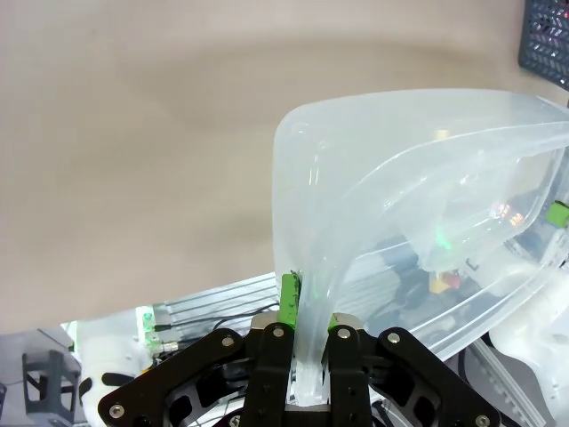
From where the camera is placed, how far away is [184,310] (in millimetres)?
625

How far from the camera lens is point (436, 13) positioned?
300 mm

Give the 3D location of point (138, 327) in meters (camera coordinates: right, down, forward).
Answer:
(-0.269, 0.201, 0.528)

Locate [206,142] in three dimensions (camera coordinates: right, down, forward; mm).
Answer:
(-77, -75, 308)

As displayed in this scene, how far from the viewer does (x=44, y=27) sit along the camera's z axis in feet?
0.600

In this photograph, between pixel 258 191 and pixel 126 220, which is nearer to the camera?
pixel 126 220

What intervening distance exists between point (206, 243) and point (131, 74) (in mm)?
212

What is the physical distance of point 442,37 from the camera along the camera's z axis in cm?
32.2

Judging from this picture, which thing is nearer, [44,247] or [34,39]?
[34,39]

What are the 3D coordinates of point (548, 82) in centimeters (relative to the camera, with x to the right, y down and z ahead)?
(51.9, -26.7, 43.6)

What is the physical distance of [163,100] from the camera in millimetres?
268

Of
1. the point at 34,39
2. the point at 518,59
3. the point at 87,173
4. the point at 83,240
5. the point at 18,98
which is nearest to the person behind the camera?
the point at 34,39

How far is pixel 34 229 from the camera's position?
0.281 m

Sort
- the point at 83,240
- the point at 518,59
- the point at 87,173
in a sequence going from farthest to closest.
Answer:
the point at 518,59 > the point at 83,240 > the point at 87,173

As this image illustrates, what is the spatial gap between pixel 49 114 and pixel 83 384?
417 mm

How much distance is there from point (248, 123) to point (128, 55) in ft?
0.443

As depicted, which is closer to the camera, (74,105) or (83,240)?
(74,105)

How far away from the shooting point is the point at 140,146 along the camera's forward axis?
28.4 centimetres

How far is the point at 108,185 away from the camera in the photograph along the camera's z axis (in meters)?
0.293

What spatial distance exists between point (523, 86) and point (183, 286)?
2.077ft

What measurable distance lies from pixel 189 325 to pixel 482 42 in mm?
738

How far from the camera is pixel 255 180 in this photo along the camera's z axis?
13.91 inches

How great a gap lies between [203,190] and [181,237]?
0.066m
